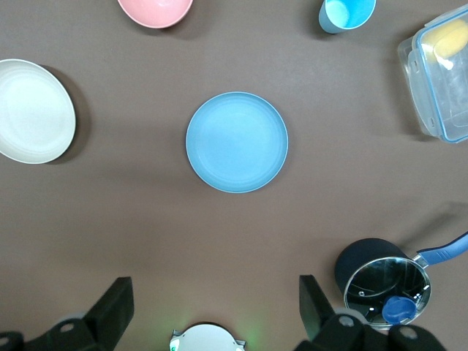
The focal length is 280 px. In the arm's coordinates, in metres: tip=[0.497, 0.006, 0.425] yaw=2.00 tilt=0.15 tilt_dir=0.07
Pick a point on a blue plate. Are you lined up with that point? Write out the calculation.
Blue plate: pixel (237, 141)
Going straight down, the gripper lands at: (239, 151)
Gap right in the image: about -0.004 m
Gap up in the image: about 0.022 m
Image right, in the arm's axes = (cos(yaw), sin(yaw)) = (cos(2.00), sin(2.00)) = (-0.416, 0.909)
Image up, in the arm's axes = (-sin(yaw), cos(yaw)) = (-0.909, -0.416)
Move = gap right * image right + gap up * image up = -0.004 * (-0.416, 0.909) + 0.022 * (-0.909, -0.416) = (-0.018, -0.013) m
Goal = tip + move = (0.497, 0.006) + (-0.018, -0.013) = (0.479, -0.007) m
Length of the move = sqrt((-0.018)^2 + (-0.013)^2) = 0.022 m
Lined up (within 0.02 m)? 0.022 >= 0.02, so no
